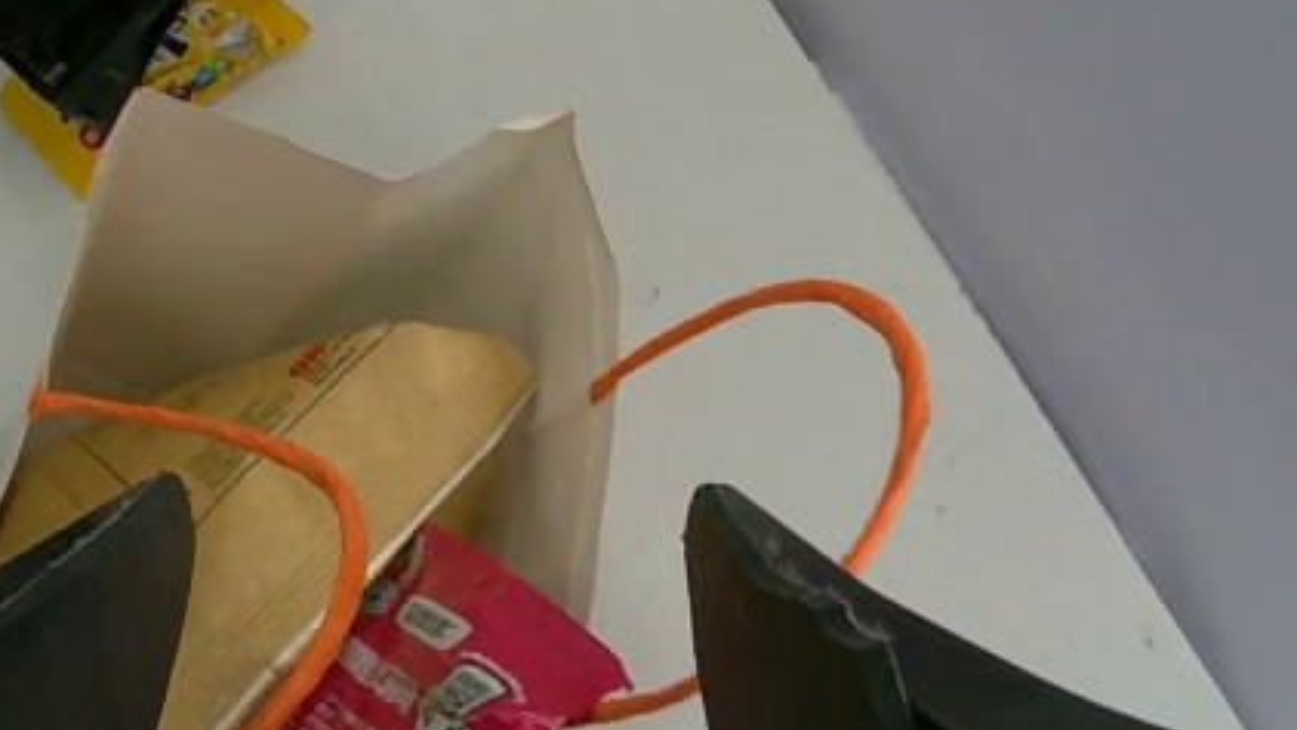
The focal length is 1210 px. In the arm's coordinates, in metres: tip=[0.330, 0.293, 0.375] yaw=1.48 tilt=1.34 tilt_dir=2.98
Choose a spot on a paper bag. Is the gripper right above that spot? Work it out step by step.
Paper bag: pixel (235, 247)
Spot straight below the gripper: (314, 660)
Error right in the image: about -0.022 m
Error up in the image: about 0.100 m
Image right, in the arm's axes = (cos(yaw), sin(yaw)) = (cos(1.48), sin(1.48)) = (0.091, 0.996)
Image up, in the arm's axes = (-sin(yaw), cos(yaw)) = (-0.996, 0.091)
Move = error right * image right + error up * image up = -0.022 * (0.091, 0.996) + 0.100 * (-0.996, 0.091) = (-0.102, -0.013) m
New position = tip + move = (0.330, 0.293) + (-0.102, -0.013) = (0.228, 0.280) m
Distance to move = sqrt((-0.102)^2 + (-0.013)^2) = 0.103 m
Lined up (within 0.02 m)? 0.103 >= 0.02, so no
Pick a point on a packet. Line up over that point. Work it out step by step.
Packet: pixel (463, 673)
Spot straight below the gripper: (314, 660)
Error right in the image: about 0.026 m
Error up in the image: about -0.003 m
Image right, in the arm's axes = (cos(yaw), sin(yaw)) = (cos(1.48), sin(1.48)) = (0.091, 0.996)
Image up, in the arm's axes = (-sin(yaw), cos(yaw)) = (-0.996, 0.091)
Move = error right * image right + error up * image up = 0.026 * (0.091, 0.996) + (-0.003) * (-0.996, 0.091) = (0.005, 0.026) m
New position = tip + move = (0.330, 0.293) + (0.005, 0.026) = (0.335, 0.319) m
Distance to move = sqrt(0.005^2 + 0.026^2) = 0.026 m
Lined up before the move (within 0.02 m)? 0.026 >= 0.02, so no
